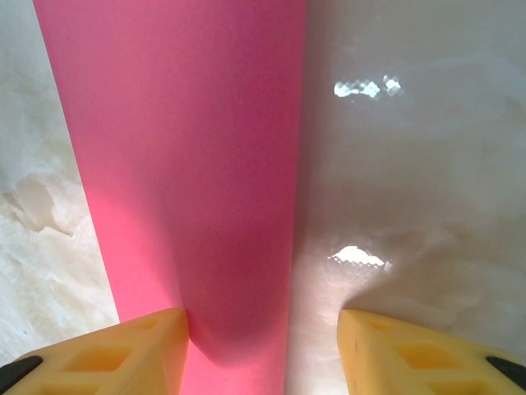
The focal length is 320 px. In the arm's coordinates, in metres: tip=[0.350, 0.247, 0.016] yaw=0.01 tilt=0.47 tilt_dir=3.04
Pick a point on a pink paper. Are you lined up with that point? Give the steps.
Pink paper: at (179, 90)
Going straight down, the gripper lands at: (265, 323)
Offset right in the image ≈ -0.016 m
Offset up in the image ≈ 0.064 m
Image right, in the arm's axes = (cos(yaw), sin(yaw)) = (cos(0.01), sin(0.01)) = (1.000, 0.010)
Image up, in the arm's axes = (-sin(yaw), cos(yaw)) = (-0.010, 1.000)
Move = offset right × image right + offset up × image up = -0.016 × (1.000, 0.010) + 0.064 × (-0.010, 1.000) = (-0.017, 0.064) m
Target = tip + move = (0.350, 0.247) + (-0.017, 0.064) = (0.333, 0.311) m
Distance to move = √((-0.017)² + 0.064²) = 0.066 m
Lined up (within 0.02 m)? 0.066 ≥ 0.02, so no
